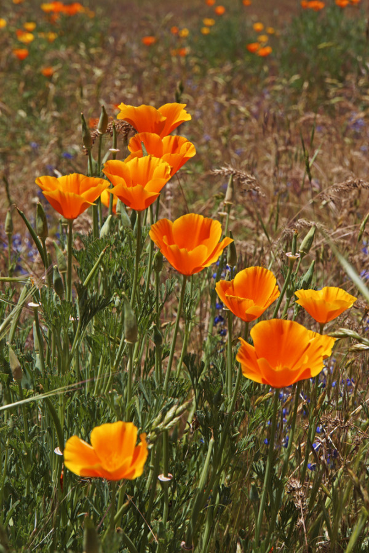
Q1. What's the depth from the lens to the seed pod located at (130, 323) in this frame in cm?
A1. 45.6

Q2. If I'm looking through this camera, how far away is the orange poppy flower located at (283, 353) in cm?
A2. 47.3

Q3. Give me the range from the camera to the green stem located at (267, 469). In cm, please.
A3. 47.9

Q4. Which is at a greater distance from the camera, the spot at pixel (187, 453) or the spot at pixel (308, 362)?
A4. spot at pixel (187, 453)

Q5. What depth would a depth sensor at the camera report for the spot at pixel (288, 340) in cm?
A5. 47.0

